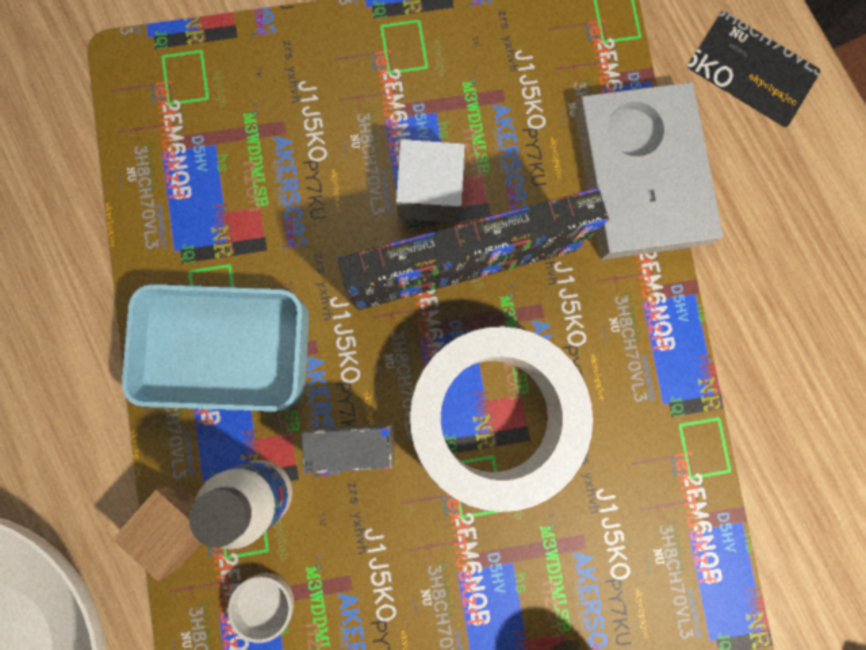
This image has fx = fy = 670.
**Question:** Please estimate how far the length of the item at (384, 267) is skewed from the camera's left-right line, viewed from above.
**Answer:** 16 deg

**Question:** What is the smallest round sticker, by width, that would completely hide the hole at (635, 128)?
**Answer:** 4 centimeters

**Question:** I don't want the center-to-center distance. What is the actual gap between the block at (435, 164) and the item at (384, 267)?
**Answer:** 2 centimeters

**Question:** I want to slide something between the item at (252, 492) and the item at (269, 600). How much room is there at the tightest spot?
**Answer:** 3 centimeters

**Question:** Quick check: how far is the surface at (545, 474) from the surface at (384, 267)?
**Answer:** 16 centimeters

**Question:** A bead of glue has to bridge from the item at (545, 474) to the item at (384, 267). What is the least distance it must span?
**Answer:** 4 centimeters

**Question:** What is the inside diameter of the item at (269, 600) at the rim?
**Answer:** 4 centimeters

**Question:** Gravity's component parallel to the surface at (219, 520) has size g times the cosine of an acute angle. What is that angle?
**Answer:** 90 deg

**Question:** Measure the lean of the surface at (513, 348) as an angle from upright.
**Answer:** 90 deg

